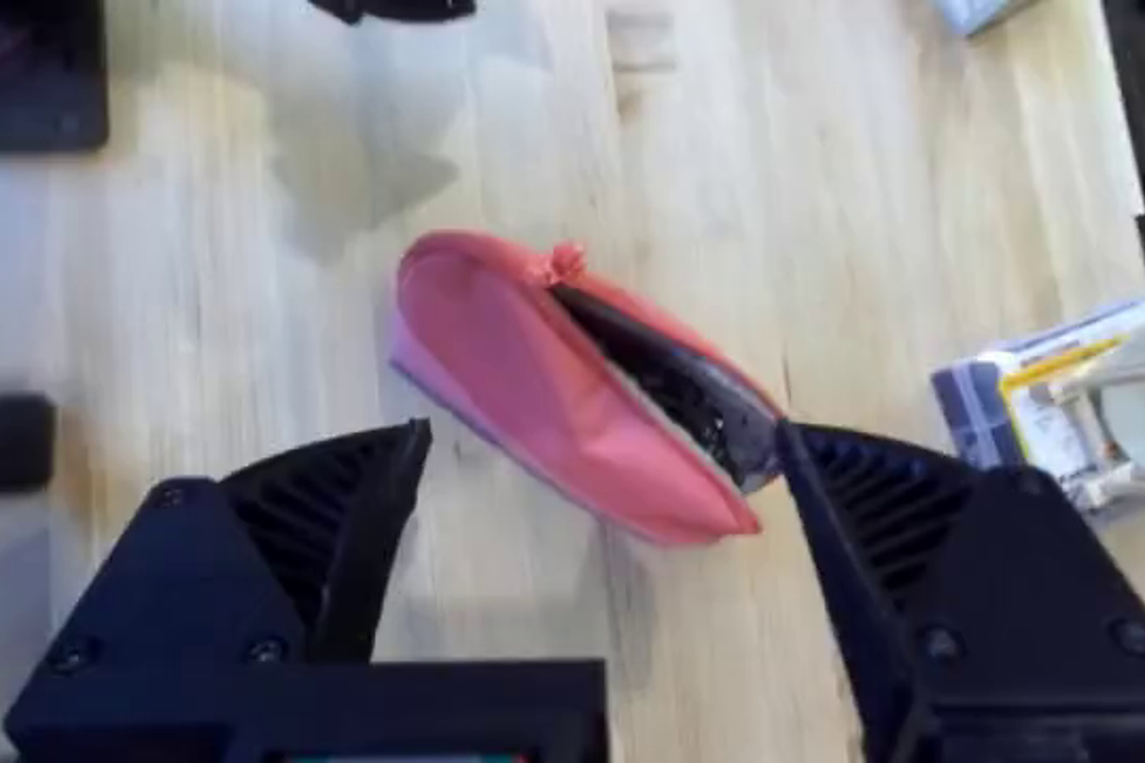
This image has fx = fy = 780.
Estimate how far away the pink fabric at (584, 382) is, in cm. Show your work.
Physical size ≈ 20.3 cm
Endpoints: (407, 257), (735, 488)
Size in pixels = √((735 − 407)² + (488 − 257)²) = 401 px
Depth = focal length × physical size / size in pixels = 780 × 20.3 / 401 = 39.5 cm
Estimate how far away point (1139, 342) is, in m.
0.47
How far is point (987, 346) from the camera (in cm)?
54.0
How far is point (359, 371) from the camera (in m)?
0.43
